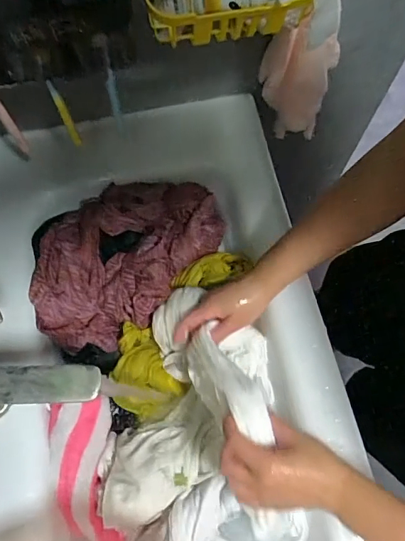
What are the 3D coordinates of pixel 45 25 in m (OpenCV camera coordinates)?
(-0.145, -0.225, 0.371)

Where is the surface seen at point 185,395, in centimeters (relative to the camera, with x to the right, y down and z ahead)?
(-2.6, 16.8, 57.0)

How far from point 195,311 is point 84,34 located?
0.335m

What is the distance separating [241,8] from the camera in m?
0.414

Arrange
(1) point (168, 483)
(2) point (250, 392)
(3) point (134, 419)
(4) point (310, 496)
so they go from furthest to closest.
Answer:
(3) point (134, 419), (1) point (168, 483), (2) point (250, 392), (4) point (310, 496)

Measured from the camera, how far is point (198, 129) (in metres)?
0.683

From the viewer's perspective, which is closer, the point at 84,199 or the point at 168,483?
the point at 168,483

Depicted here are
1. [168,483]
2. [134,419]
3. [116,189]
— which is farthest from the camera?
[116,189]

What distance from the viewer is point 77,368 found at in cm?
41.3

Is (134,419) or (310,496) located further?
(134,419)

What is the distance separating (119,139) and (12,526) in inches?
21.52

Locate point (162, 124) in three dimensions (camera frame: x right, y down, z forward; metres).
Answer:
(-0.068, -0.239, 0.677)

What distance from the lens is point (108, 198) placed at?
0.616m

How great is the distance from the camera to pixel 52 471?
0.516 m

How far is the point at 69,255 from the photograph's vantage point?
562 millimetres

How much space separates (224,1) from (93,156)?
1.066 ft

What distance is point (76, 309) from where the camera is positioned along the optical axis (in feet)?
1.870

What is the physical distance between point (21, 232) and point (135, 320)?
8.95 inches

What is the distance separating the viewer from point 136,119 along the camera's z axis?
0.668 m

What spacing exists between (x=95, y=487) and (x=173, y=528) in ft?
0.351

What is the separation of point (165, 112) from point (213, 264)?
26.8 centimetres

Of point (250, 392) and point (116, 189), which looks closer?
point (250, 392)

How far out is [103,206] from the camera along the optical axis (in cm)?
60.8
